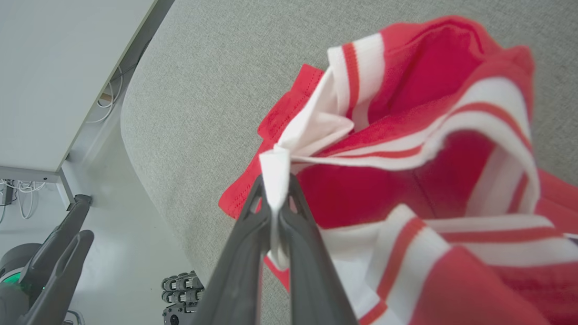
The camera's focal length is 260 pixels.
What is the depth value of the surface at [212, 242]? Give it in inches. Roughly is fine. Reply in plain English.
Around 10 in.
How far away does the surface at [213, 26] sit from the point where this was shot? Give it in inches. Roughly is fine. Reply in plain English.
11 in from the camera.
Need depth of the surface at [185, 30] from the camera. Give it in inches. Roughly is fine. Reply in plain English.
Roughly 12 in from the viewpoint.
